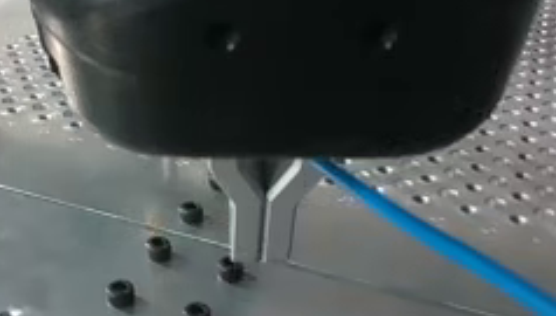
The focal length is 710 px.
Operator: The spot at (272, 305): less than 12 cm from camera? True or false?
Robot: False
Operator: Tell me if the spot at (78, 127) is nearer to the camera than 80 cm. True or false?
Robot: True
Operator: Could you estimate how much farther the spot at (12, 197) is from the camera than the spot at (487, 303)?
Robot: 4.0 cm
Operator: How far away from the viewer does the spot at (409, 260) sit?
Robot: 28.1 cm
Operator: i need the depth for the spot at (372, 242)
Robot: 29.1 cm
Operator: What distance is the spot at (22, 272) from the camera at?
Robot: 25.8 cm
